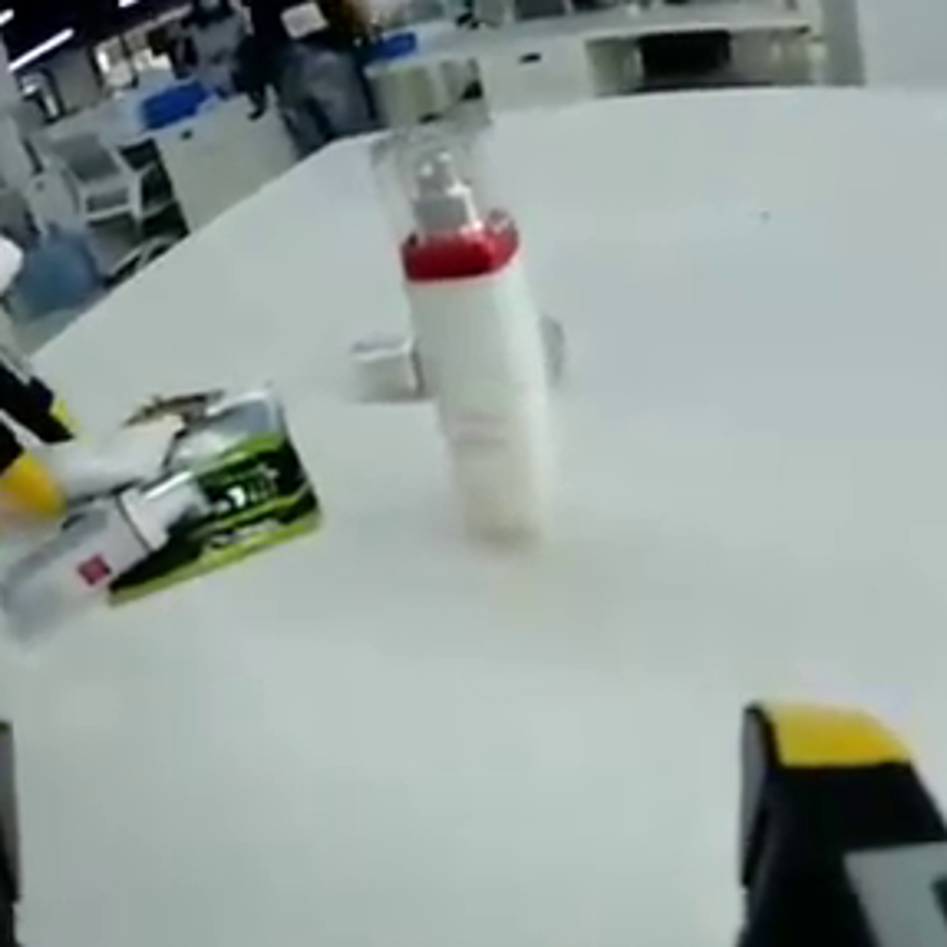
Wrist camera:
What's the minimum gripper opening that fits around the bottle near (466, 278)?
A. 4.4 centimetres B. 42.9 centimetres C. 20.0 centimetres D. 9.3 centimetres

A

